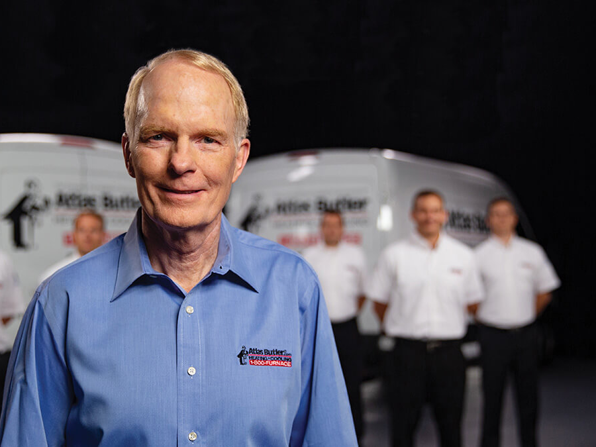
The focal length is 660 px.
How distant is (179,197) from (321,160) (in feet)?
15.5

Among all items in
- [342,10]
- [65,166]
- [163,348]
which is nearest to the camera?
[163,348]

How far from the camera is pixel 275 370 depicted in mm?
1159

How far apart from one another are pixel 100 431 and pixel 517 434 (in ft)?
15.3

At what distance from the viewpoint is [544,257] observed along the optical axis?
4.81 meters

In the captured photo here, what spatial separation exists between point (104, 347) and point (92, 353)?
0.07ft

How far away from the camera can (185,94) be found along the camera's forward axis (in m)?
1.10

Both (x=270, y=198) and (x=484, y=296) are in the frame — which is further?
(x=270, y=198)

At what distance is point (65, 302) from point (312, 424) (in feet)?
1.64

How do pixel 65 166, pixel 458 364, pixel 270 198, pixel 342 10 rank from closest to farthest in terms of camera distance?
pixel 458 364 → pixel 65 166 → pixel 270 198 → pixel 342 10

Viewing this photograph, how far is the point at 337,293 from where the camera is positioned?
17.0ft

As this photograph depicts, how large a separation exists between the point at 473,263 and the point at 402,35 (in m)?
4.11

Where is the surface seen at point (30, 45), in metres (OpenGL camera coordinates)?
(-3.15, 2.10, -7.60)

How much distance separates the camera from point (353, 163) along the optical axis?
567 cm

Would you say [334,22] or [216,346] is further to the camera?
[334,22]

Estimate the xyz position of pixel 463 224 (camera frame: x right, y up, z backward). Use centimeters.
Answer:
(157, -1, -630)

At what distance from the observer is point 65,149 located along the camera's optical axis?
5006 mm

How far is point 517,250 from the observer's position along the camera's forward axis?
4.74 meters

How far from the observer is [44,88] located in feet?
26.9

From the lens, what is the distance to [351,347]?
16.8 feet

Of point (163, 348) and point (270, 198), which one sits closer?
point (163, 348)

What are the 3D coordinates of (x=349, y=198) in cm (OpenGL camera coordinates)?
(44, 22, -566)

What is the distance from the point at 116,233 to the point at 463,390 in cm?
284
